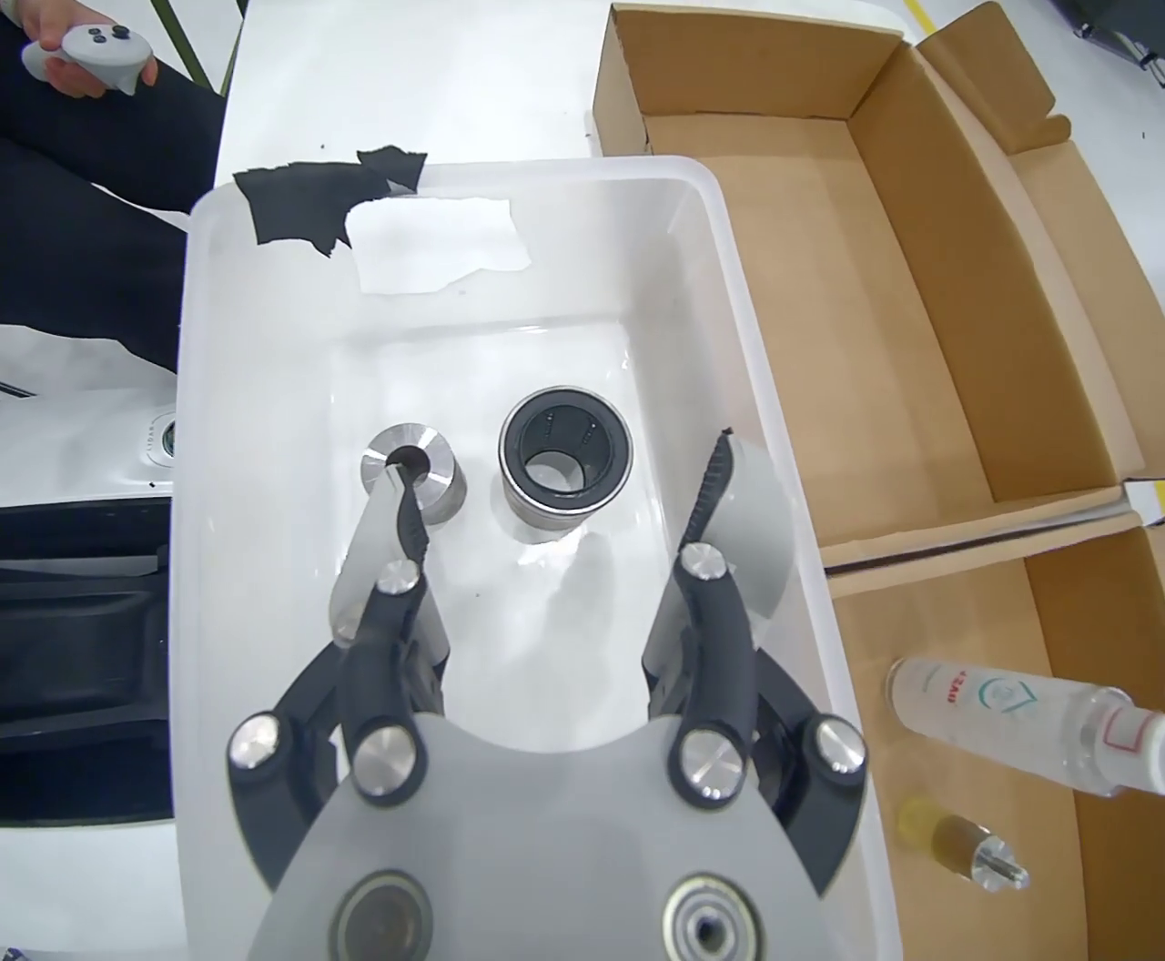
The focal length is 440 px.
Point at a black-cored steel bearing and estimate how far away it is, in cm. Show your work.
Position in the image: (557, 517)
Opposite edges: (506, 494), (618, 414)
Span in the image = √((618 - 506)² + (494 - 414)²) = 138 px
True span ≈ 5.3 cm
Distance from the camera = focal length · true span / span in the image = 440 · 5.3 / 138 = 16.9 cm
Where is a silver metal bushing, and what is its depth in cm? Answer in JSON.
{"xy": [441, 474], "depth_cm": 17.7}
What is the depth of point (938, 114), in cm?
25.0
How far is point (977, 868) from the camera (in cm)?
15.8
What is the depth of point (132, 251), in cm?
40.1
